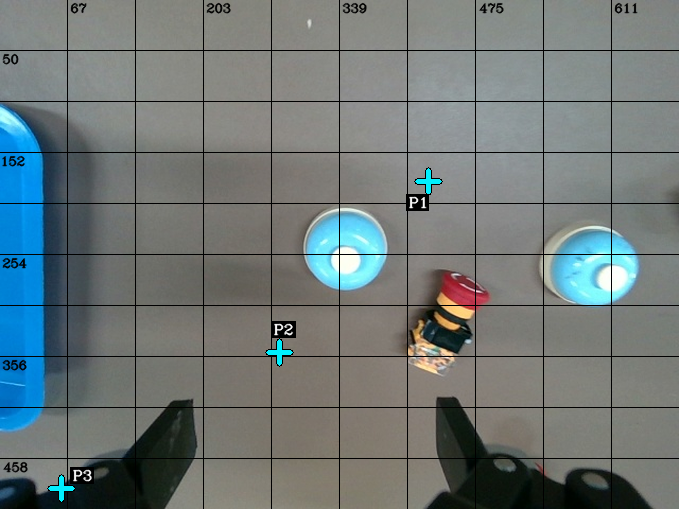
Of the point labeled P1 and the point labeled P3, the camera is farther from the point labeled P1.
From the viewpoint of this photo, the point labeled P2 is 13.8 in away.
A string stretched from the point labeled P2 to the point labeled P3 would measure 9.8 in.
